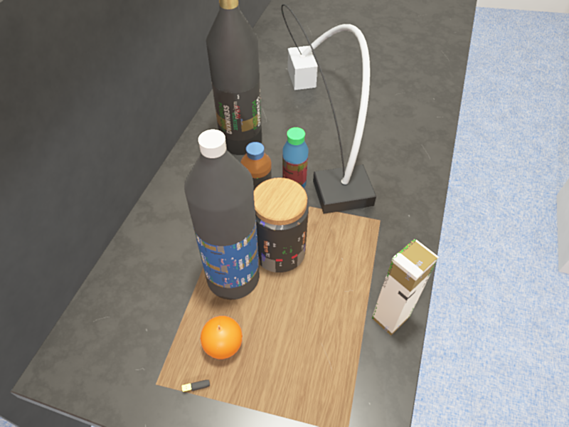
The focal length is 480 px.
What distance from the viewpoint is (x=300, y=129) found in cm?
82.6

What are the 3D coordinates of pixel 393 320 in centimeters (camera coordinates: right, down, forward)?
(16.0, 15.7, 69.8)

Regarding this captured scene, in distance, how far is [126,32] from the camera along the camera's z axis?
100.6 cm

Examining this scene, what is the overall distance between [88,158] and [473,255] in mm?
1280

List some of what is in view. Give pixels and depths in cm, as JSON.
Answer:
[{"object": "box", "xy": [403, 285], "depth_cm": 62.5}, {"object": "bottle", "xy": [235, 77], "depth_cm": 81.8}, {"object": "plug", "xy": [196, 386], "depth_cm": 67.2}]

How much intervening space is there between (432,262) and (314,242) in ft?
0.879

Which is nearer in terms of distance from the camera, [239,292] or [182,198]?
[239,292]

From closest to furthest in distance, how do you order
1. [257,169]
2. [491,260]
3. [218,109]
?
1. [257,169]
2. [218,109]
3. [491,260]

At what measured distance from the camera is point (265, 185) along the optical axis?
0.721 meters

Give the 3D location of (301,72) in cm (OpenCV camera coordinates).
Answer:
(3.9, -31.3, 105.6)

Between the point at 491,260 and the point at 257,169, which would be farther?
the point at 491,260

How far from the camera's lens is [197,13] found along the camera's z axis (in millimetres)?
1292

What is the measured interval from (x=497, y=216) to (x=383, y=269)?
1.141 m

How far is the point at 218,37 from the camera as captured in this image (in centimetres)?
77.5

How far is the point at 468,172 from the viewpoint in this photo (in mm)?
1893

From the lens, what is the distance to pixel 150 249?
2.708 ft

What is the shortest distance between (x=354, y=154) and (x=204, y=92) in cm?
78.5

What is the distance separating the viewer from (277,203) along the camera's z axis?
0.699 meters
